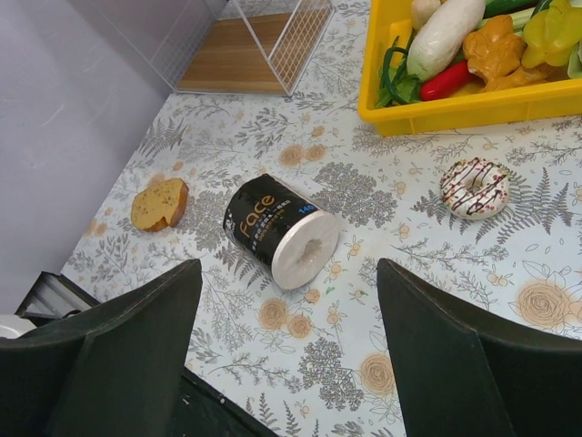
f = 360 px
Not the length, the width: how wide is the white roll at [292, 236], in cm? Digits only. 8.7
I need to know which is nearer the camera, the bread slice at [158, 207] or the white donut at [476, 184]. white donut
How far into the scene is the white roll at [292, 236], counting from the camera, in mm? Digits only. 368
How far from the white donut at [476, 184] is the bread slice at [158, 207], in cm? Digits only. 46.9
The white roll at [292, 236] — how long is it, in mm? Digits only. 137
